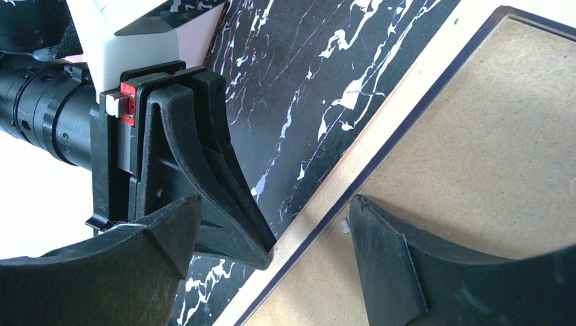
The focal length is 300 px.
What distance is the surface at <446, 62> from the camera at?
127 millimeters

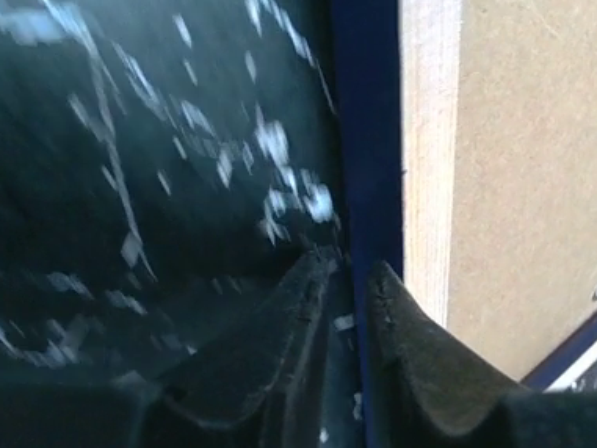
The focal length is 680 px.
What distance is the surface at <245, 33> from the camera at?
111 millimeters

